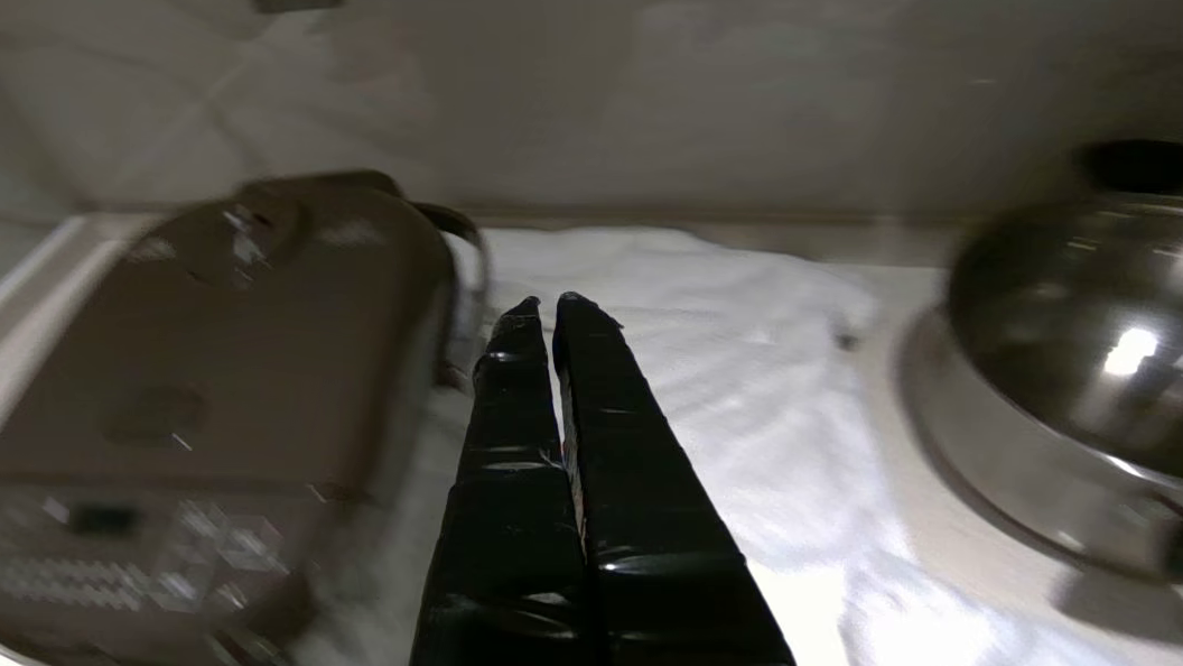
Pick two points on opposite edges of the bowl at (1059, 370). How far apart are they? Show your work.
True size ≈ 23.0 cm
Opposite edges: (1059, 206), (1059, 545)
Size in pixels = 545 − 206 = 339 px
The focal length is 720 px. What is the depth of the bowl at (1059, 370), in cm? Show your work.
Depth = focal length × true size / size in pixels = 720 × 23.0 / 339 = 48.8 cm
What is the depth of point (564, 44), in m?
0.601
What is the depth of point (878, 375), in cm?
55.2
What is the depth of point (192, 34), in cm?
69.5
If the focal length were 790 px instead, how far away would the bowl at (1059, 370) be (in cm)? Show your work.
Depth = focal length × true size / size in pixels = 790 × 23.0 / 339 = 53.6 cm
